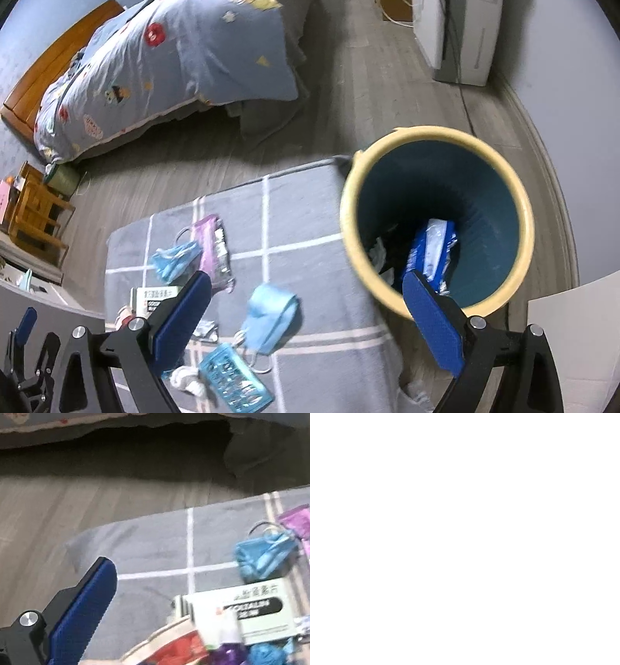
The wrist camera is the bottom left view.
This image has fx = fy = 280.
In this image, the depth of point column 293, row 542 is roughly 31.6 centimeters.
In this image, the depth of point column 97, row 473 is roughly 93.3 centimeters.
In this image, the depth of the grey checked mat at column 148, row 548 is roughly 39.8 centimeters.
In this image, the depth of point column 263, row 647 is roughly 25.5 centimeters.
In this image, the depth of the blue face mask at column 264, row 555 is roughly 31.2 centimeters.
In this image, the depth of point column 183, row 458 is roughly 87.1 centimeters.
